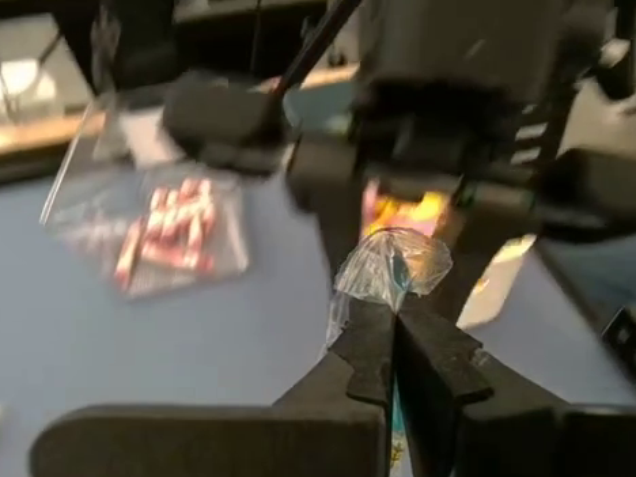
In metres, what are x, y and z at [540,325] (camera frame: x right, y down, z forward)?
(0.174, 0.068, 0.331)

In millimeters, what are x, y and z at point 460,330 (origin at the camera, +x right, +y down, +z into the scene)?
(27, 17, 80)

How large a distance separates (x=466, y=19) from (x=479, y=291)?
0.23 meters

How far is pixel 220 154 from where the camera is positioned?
0.16 meters

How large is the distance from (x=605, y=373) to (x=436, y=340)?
0.972 ft

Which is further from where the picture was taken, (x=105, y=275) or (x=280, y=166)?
(x=105, y=275)

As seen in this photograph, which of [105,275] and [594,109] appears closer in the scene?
[105,275]

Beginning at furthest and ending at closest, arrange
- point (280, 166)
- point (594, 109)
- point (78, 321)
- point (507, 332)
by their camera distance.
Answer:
point (594, 109), point (78, 321), point (507, 332), point (280, 166)

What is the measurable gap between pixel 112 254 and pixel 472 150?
370 mm

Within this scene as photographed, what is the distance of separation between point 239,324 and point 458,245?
0.855 feet

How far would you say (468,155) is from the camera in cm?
15.3

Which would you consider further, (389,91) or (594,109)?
(594,109)

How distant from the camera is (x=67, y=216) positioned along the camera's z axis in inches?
14.77

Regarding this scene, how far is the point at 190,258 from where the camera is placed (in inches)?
16.79

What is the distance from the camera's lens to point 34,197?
0.56 meters

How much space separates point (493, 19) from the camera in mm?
105

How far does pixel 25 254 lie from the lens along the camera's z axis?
1.588 feet

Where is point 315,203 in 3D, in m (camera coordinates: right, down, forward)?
(0.000, -0.012, 0.154)

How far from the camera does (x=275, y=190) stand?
50.9 centimetres

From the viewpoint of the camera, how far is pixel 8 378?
14.55 inches

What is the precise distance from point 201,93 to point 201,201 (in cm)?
34.3

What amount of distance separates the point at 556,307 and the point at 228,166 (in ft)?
0.97

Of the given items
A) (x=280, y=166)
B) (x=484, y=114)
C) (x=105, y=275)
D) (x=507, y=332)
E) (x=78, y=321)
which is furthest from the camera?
(x=105, y=275)
